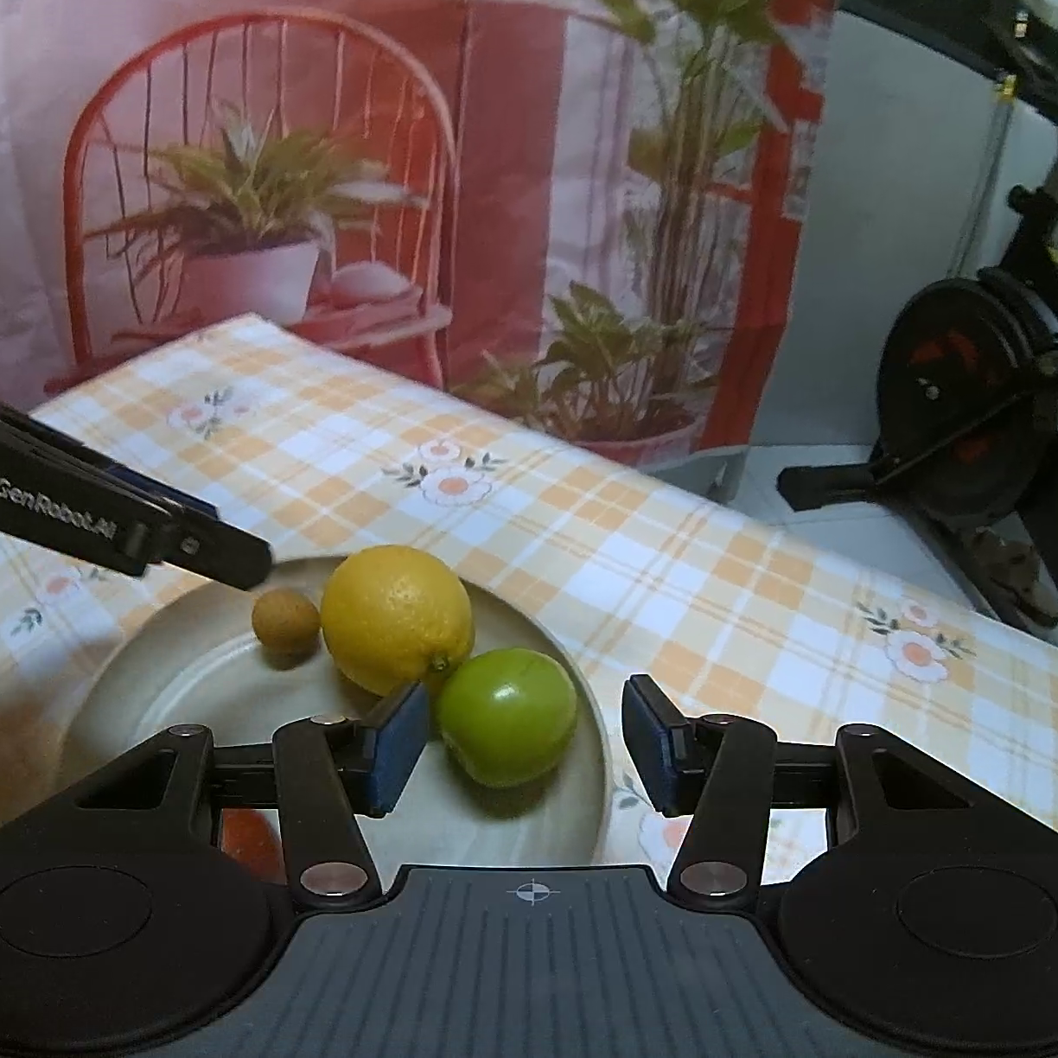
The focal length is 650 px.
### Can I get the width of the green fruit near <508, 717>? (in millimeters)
Just about 48 millimeters.

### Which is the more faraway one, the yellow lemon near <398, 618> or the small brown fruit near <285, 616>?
Probably the small brown fruit.

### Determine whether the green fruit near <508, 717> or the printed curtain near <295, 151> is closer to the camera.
I'd say the green fruit.

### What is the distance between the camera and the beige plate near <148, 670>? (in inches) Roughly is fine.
Close to 9 inches.

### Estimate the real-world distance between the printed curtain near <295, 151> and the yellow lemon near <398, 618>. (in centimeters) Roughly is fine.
Roughly 53 centimeters in a straight line.

